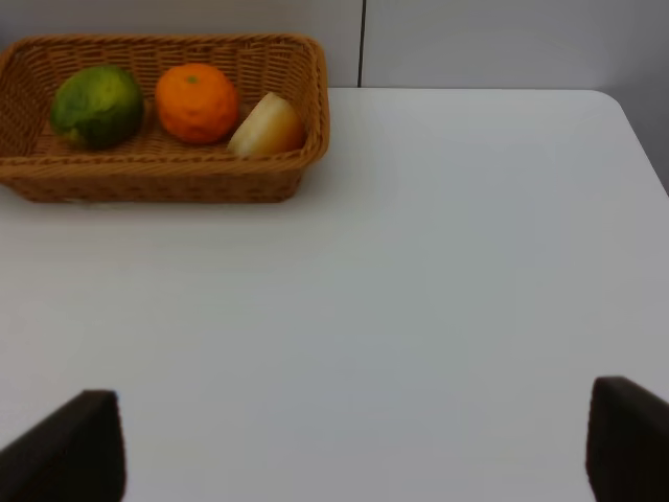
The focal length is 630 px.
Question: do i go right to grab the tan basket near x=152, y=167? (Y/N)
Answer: N

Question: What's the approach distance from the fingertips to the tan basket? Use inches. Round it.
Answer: 14 inches forward.

